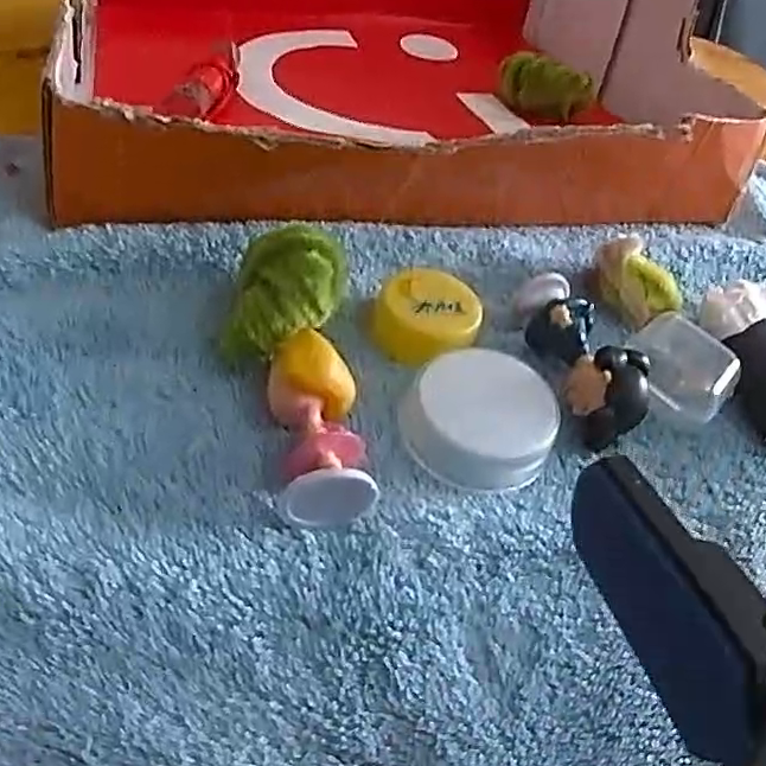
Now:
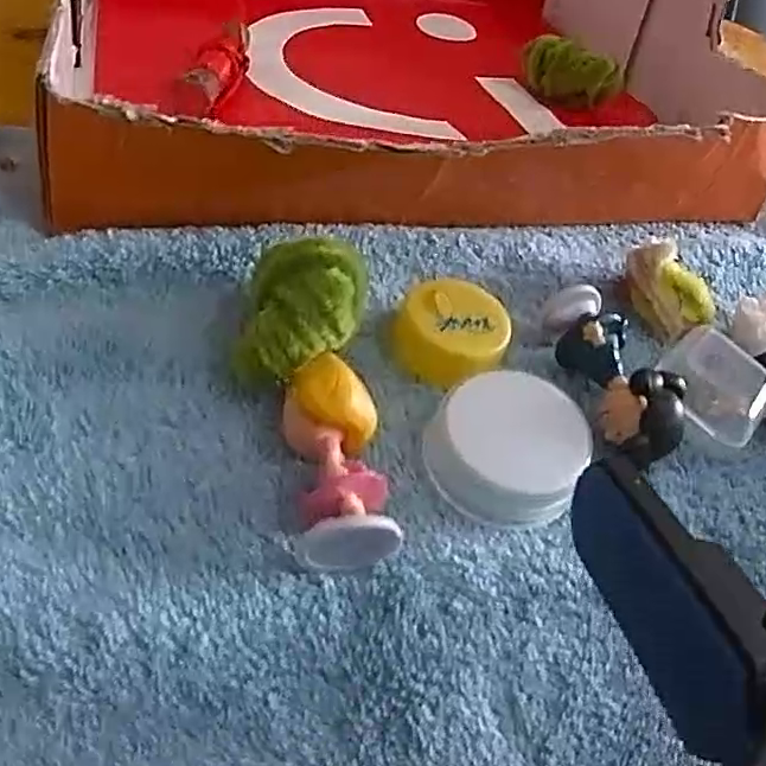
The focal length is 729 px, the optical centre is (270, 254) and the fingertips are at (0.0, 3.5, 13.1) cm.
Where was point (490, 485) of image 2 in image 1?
[462, 451]
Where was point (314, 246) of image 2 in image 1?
[297, 232]
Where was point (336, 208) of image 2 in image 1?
[318, 204]
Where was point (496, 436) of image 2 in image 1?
[468, 408]
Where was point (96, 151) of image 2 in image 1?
[97, 151]
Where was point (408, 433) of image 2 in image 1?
[384, 406]
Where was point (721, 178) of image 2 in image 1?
[688, 179]
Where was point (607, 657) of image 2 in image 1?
[578, 612]
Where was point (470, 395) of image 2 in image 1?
[442, 371]
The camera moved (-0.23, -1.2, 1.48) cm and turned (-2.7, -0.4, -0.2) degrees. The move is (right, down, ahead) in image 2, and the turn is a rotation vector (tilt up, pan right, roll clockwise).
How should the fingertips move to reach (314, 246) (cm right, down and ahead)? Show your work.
Same point in image 1: (297, 232)
Lens distortion: small
Without the rotation = (297, 232) rotated by (2.7, 0.4, 0.2) degrees = (302, 198)
Shift in y = 198 - 246 = -48 px
Pixels from centre = 198 - 254 = -56 px
Depth = (focal length · move down - pixels from centre · move ahead) / shift = (729 · (-1.2) - (-56) · 1.48) / (-48) = (-874.8 - (-82.88)) / (-48) = -791.92 / (-48) = 16.5 cm
Right of the camera = (x - centre x) · depth / focal length = (314 - 270) · 16.5 / 729 = 1.0 cm
Down from the camera = (y - centre y) · depth / focal length = (246 - 254) · 16.5 / 729 = -0.2 cm
Offset = (right, down, depth) - fingertips = (1.0, -0.2, 16.5) - (0.0, 3.5, 13.1) = (1.0, -3.7, 3.4) cm
Is that point where the fingertips would close? no
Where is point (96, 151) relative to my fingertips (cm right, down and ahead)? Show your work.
Same point in image 1: (97, 151)
Lens distortion: small
Without the rotation = (97, 151) rotated by (2.7, 0.4, 0.2) degrees = (101, 115)
Shift in y = 115 - 151 = -36 px
Pixels from centre = 115 - 254 = -139 px
Depth = (focal length · move down - pixels from centre · move ahead) / shift = (729 · (-1.2) - (-139) · 1.48) / (-36) = (-874.8 - (-205.72)) / (-36) = -669.08 / (-36) = 18.6 cm
Right of the camera ≈ -4.6 cm
Down from the camera ≈ -2.7 cm
Offset = (right, down, depth) - fingertips = (-4.6, -2.7, 18.6) - (0.0, 3.5, 13.1) = (-4.6, -6.2, 5.5) cm
Is that point where the fingertips would close? no
